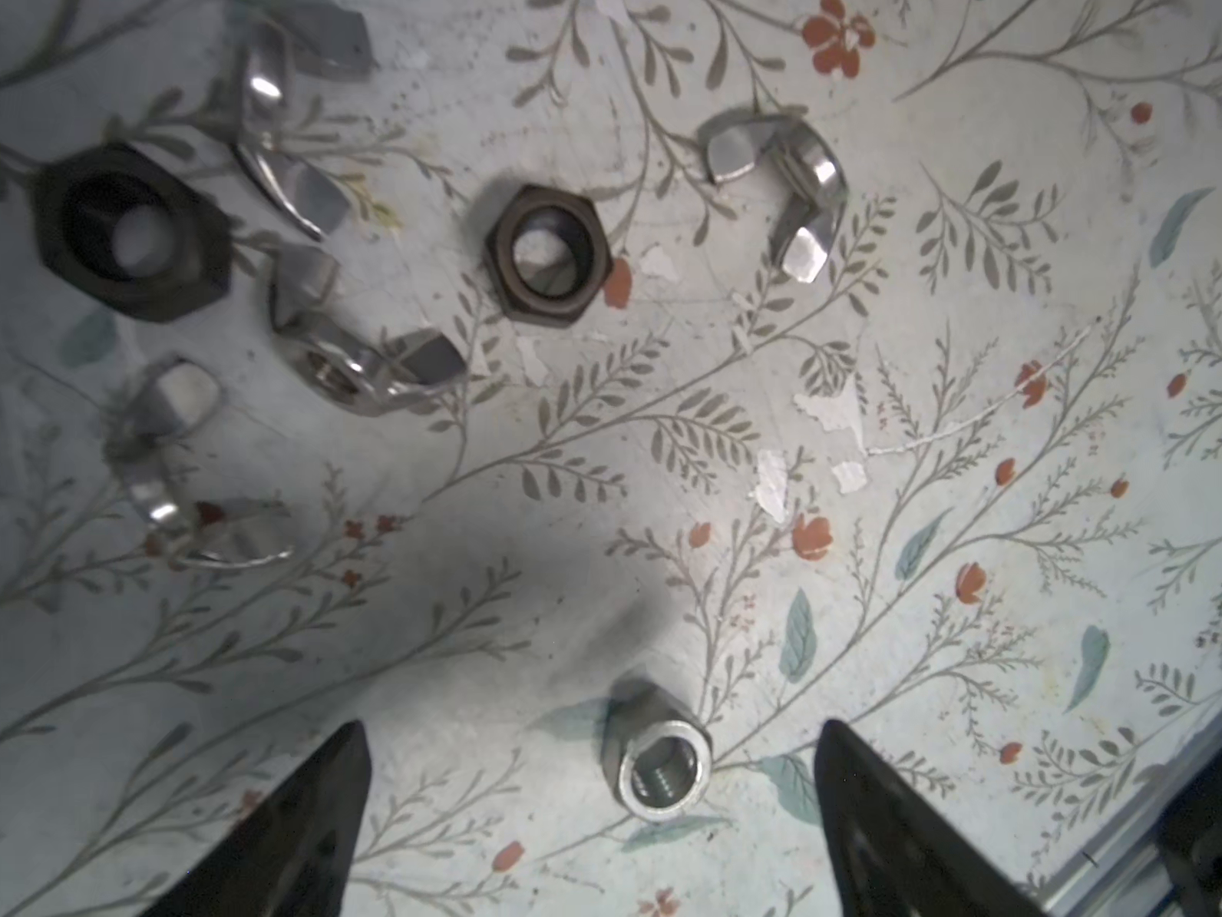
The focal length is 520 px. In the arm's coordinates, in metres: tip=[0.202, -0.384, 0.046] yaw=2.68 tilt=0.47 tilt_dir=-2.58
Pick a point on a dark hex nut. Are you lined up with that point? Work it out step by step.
Dark hex nut: at (101, 182)
Going straight down, the gripper lands at: (559, 675)
Error right in the picture ≈ -0.077 m
Error up in the picture ≈ 0.094 m
Picture right, in the arm's axes = (cos(yaw), sin(yaw)) = (cos(2.68), sin(2.68)) = (-0.895, 0.445)
Picture up, in the arm's axes = (-sin(yaw), cos(yaw)) = (-0.445, -0.895)
Move = error right * picture right + error up * picture up = -0.077 * (-0.895, 0.445) + 0.094 * (-0.445, -0.895) = (0.027, -0.118) m
Target = tip + move = (0.202, -0.384) + (0.027, -0.118) = (0.229, -0.502) m
Distance to move = sqrt(0.027^2 + (-0.118)^2) = 0.121 m
Lined up (within 0.02 m)? 0.121 >= 0.02, so no
